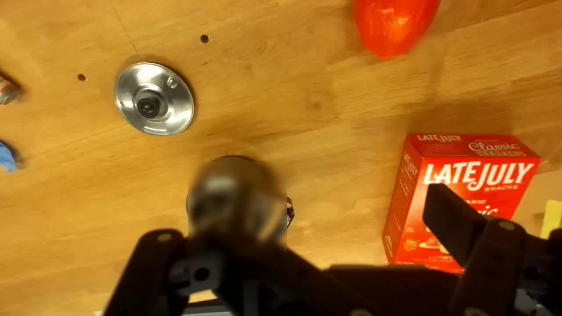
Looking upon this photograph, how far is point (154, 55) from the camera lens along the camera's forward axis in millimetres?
369

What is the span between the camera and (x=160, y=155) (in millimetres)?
442

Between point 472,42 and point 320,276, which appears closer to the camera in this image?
point 320,276

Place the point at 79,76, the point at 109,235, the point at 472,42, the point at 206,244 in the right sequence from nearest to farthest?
1. the point at 206,244
2. the point at 472,42
3. the point at 79,76
4. the point at 109,235

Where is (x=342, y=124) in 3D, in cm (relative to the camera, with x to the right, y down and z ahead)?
(7.7, -4.5, 41.2)

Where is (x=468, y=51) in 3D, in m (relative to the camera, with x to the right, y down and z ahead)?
(0.208, -0.122, 0.361)

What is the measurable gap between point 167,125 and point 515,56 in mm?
415

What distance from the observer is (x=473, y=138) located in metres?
0.407

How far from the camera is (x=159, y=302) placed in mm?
81

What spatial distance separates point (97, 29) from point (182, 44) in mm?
92

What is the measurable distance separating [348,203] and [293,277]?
0.413m

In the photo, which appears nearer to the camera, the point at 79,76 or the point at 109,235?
the point at 79,76

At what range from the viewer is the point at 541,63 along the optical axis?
1.204 ft

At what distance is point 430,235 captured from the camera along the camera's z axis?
1.413ft

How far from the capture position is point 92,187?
47.4 cm

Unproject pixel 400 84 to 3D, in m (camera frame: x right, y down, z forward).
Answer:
(0.140, -0.090, 0.382)

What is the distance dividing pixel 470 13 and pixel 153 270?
390 mm

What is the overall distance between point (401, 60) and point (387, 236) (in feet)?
0.871

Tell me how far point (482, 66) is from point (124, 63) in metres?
0.412

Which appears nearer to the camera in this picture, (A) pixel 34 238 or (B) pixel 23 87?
(B) pixel 23 87

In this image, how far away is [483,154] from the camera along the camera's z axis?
1.226 feet

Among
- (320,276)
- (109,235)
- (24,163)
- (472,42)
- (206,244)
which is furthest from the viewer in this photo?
(109,235)

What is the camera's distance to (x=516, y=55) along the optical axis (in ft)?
1.190
